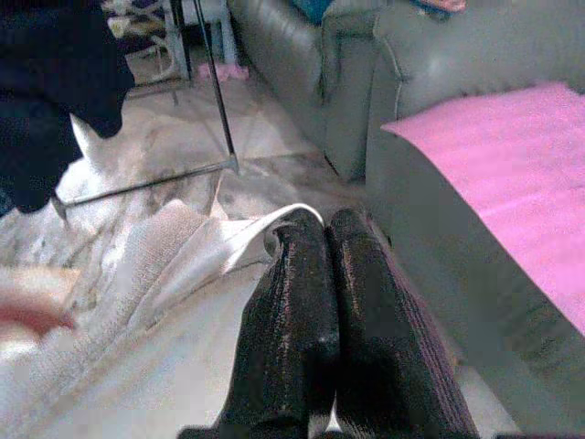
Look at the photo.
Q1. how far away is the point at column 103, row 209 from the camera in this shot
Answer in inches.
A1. 43.6

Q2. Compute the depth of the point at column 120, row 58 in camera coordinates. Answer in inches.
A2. 28.7

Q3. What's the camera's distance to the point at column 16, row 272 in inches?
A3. 37.7

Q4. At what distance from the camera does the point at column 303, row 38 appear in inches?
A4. 40.9

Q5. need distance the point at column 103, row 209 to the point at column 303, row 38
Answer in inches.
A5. 30.2

